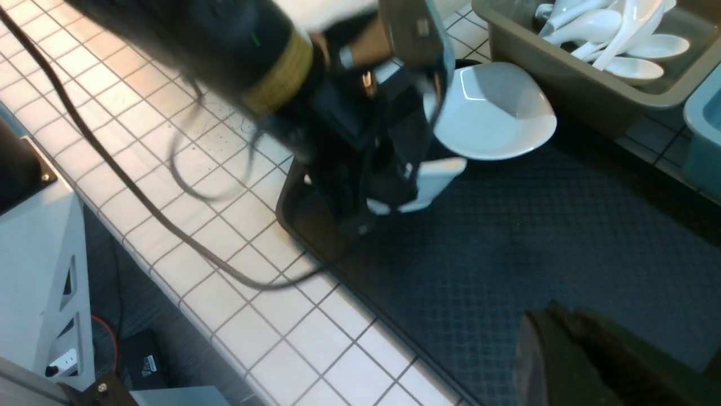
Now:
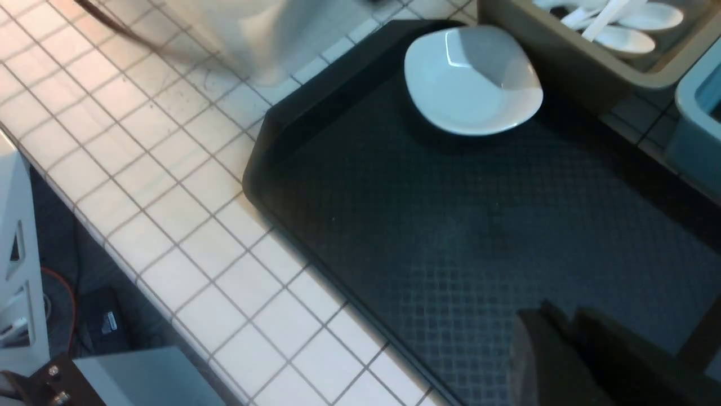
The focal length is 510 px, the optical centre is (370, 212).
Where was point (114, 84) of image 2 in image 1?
[160, 130]
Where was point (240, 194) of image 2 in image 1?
[274, 222]
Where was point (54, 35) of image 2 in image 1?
[108, 91]
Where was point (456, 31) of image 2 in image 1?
[471, 69]
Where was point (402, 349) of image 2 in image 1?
[431, 363]
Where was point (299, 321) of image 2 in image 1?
[330, 338]
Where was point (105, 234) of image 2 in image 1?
[150, 262]
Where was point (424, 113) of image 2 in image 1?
[443, 142]
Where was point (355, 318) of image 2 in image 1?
[384, 334]
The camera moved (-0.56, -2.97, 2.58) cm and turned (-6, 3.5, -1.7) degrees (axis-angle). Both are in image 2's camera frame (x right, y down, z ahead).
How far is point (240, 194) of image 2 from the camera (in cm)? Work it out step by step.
Same point in image 1: (274, 222)
Lens distortion: small
Corrected for the turn = (274, 222) rotated by (6, -3.5, 1.7) degrees = (241, 165)
Disparity in y = 165 - 194 = -29 px
Pixels from centre = 165 - 212 = -47 px
Depth = (focal length * move down - pixels from centre * move ahead) / disparity = (510 * (-2.97) - (-47) * 2.58) / (-29) = (-1514.7 - (-121.26)) / (-29) = -1393.44 / (-29) = 48.0 cm
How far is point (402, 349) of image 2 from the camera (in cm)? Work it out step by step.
Same point in image 1: (431, 363)
Lens distortion: small
Corrected for the turn = (431, 363) rotated by (6, -3.5, 1.7) degrees = (395, 307)
Disparity in y = 307 - 349 = -42 px
Pixels from centre = 307 - 212 = 95 px
Depth = (focal length * move down - pixels from centre * move ahead) / disparity = (510 * (-2.97) - 95 * 2.58) / (-42) = (-1514.7 - 245.1) / (-42) = -1759.8 / (-42) = 41.9 cm
